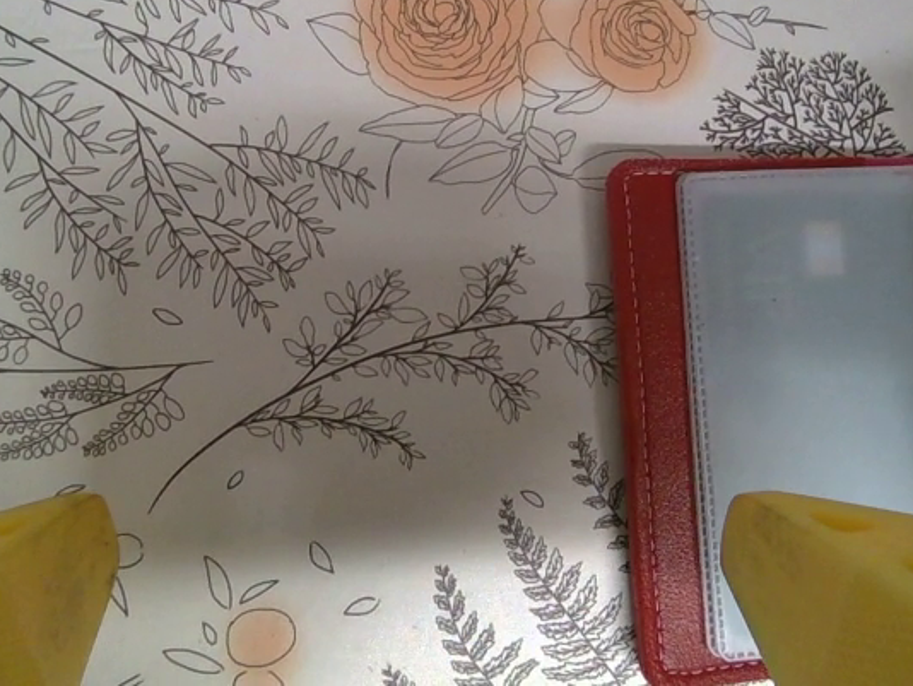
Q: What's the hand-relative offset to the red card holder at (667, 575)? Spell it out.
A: Four centimetres right; four centimetres down; two centimetres forward
